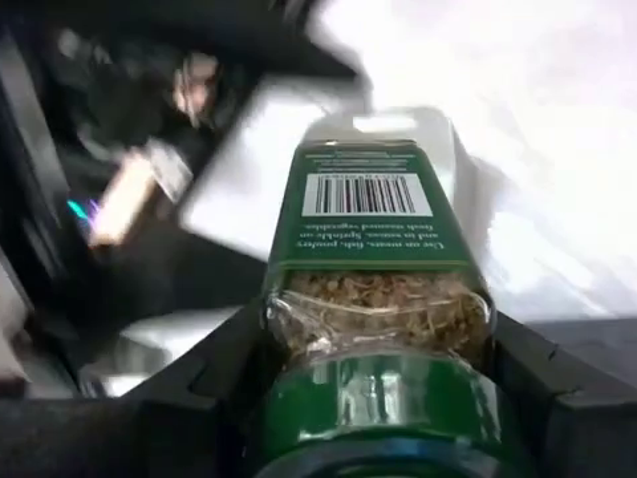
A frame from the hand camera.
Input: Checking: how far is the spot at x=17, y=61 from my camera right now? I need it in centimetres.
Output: ~10.3 cm
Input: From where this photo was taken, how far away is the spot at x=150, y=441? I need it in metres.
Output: ~0.040 m
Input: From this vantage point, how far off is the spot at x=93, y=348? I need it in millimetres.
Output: ~151 mm
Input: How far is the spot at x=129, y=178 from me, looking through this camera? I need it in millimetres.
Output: ~672 mm
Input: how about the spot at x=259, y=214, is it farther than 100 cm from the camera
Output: no
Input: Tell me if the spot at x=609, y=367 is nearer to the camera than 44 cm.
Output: yes
